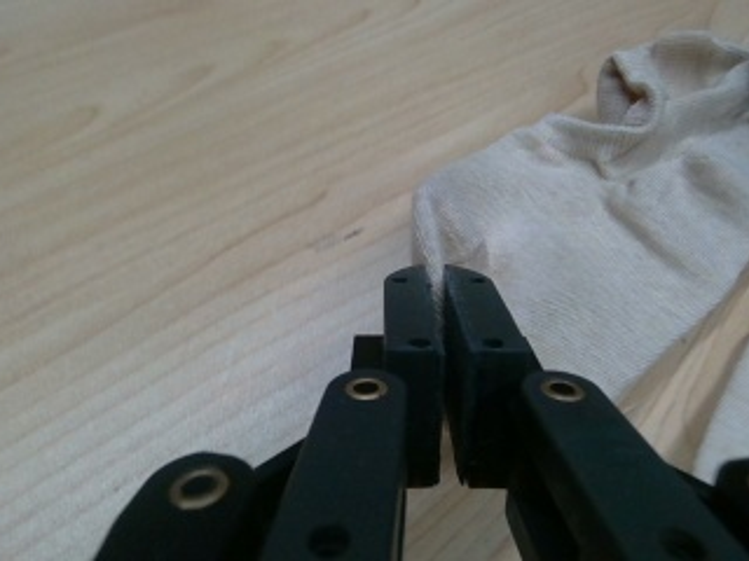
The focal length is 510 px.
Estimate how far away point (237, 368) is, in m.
0.139
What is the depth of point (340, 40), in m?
0.235
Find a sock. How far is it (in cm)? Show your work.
Location: (612, 213)
Edge pixels: (547, 118), (715, 300)
Span in pixels = sqrt((715 - 547)^2 + (300 - 118)^2) = 248 px
Actual span: about 7.7 cm
Depth = focal length * actual span / span in pixels = 510 * 7.7 / 248 = 15.8 cm
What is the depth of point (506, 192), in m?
0.162
